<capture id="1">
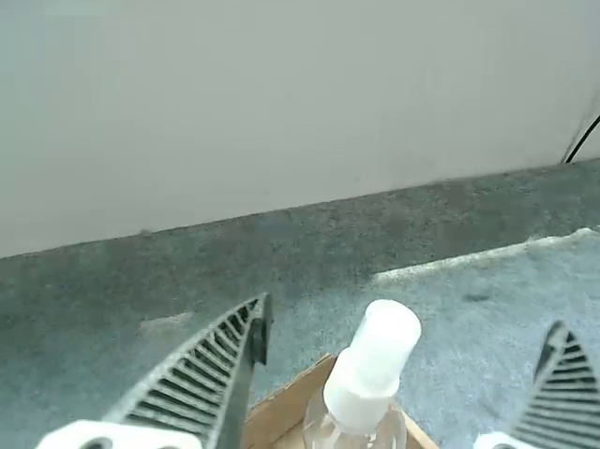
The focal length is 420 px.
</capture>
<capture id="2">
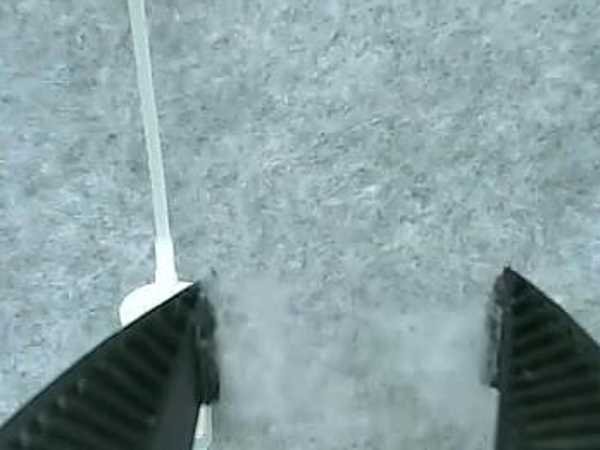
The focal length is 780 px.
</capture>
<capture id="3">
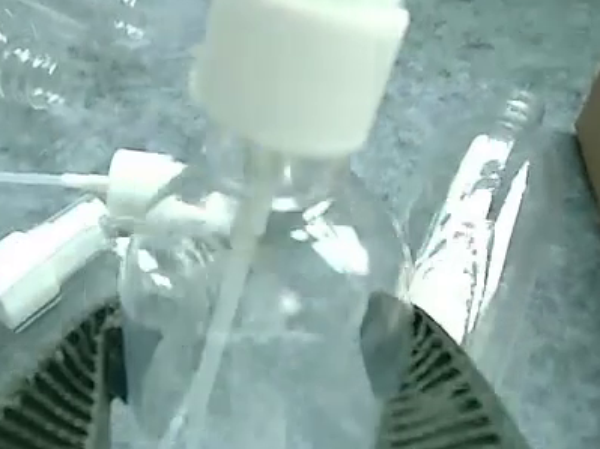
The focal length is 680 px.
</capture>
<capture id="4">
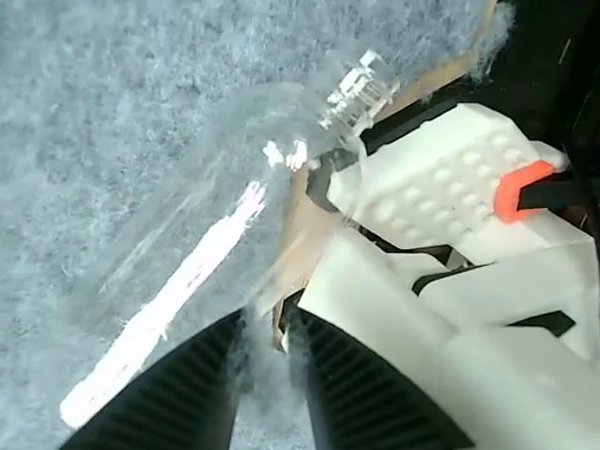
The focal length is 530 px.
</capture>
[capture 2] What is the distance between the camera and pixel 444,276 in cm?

approximately 19.5 centimeters

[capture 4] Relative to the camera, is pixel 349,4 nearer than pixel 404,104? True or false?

true

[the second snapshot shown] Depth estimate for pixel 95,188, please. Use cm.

approximately 18.7 centimeters

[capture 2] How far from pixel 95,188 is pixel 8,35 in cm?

approximately 4.1 centimeters

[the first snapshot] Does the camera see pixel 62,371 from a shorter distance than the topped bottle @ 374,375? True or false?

false

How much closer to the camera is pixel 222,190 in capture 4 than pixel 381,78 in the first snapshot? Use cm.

16.8 centimeters

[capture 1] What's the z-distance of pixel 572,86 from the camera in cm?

approximately 35.9 centimeters

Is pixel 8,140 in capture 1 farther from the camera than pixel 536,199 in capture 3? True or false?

true

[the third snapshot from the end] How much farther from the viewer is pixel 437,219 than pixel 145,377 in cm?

approximately 7.8 centimeters

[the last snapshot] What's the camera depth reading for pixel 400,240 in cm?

approximately 16.7 centimeters

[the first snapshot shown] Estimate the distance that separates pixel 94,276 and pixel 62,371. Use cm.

approximately 8.0 centimeters

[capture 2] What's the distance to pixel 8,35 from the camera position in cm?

approximately 17.1 centimeters

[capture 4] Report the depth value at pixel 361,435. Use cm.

approximately 9.3 centimeters

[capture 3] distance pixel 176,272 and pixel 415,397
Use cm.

approximately 3.9 centimeters

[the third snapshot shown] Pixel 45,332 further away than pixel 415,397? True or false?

true

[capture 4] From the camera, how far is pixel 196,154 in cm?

approximately 14.1 centimeters

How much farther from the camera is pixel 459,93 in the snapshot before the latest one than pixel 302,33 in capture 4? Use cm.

11.3 centimeters

